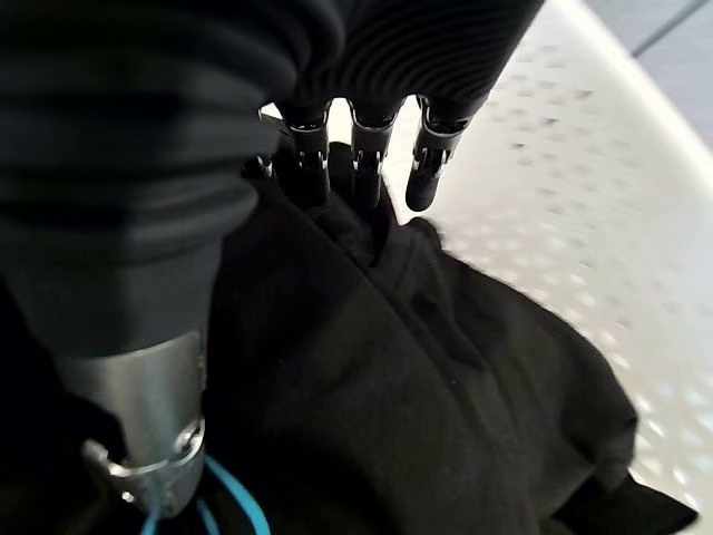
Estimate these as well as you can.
5 centimetres — is the surface at (344, 377) closer than that to the camera?
a: No
b: Yes
Answer: a: No
what is distance of the surface at (357, 90) to the camera
a: 9 centimetres
b: 14 centimetres
Answer: a: 9 centimetres
What's the z-distance of the surface at (472, 67) from the camera?
a: 4 centimetres
b: 8 centimetres
c: 2 centimetres
d: 18 centimetres
Answer: b: 8 centimetres
Do you think the surface at (374, 46) or the surface at (498, 119) is closer to the camera?
a: the surface at (498, 119)
b: the surface at (374, 46)
Answer: b: the surface at (374, 46)
Between the surface at (665, 139) and the surface at (429, 162), which is further from where the shot was taken?
a: the surface at (665, 139)
b: the surface at (429, 162)
Answer: a: the surface at (665, 139)
How far is the surface at (665, 139) from the surface at (344, 377)?
a: 20 centimetres
b: 44 centimetres
c: 30 centimetres
d: 14 centimetres
Answer: a: 20 centimetres
